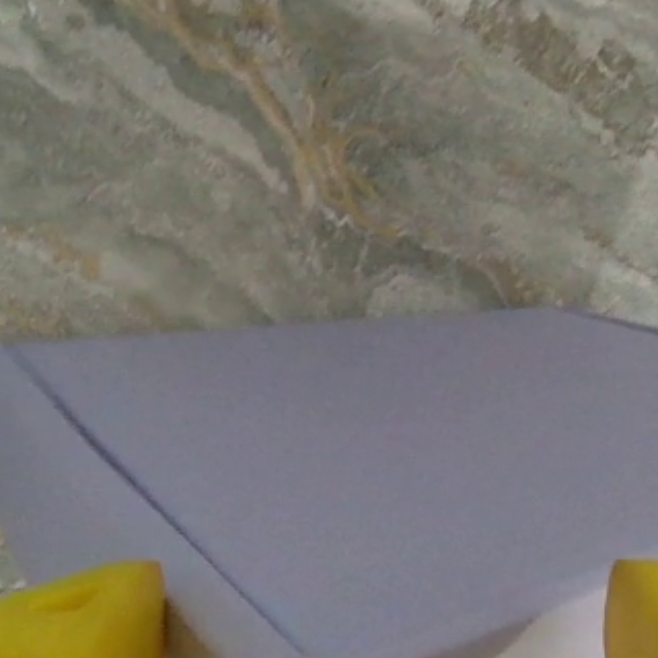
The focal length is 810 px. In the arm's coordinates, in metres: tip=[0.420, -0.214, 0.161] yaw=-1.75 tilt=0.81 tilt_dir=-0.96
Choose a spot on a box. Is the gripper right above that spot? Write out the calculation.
Box: at (490, 469)
Going straight down, the gripper lands at: (387, 609)
Gap right in the image ≈ 0.041 m
Gap up in the image ≈ 0.010 m
Image right, in the arm's axes = (cos(yaw), sin(yaw)) = (cos(-1.75), sin(-1.75)) = (-0.178, -0.984)
Image up, in the arm's axes = (-sin(yaw), cos(yaw)) = (0.984, -0.178)
Move = gap right · image right + gap up · image up = 0.041 · (-0.178, -0.984) + 0.010 · (0.984, -0.178) = (0.003, -0.042) m
Target = tip + move = (0.420, -0.214) + (0.003, -0.042) = (0.423, -0.256) m
Distance to move = √(0.003² + (-0.042)²) = 0.042 m
Lined up (within 0.02 m)? 0.042 ≥ 0.02, so no
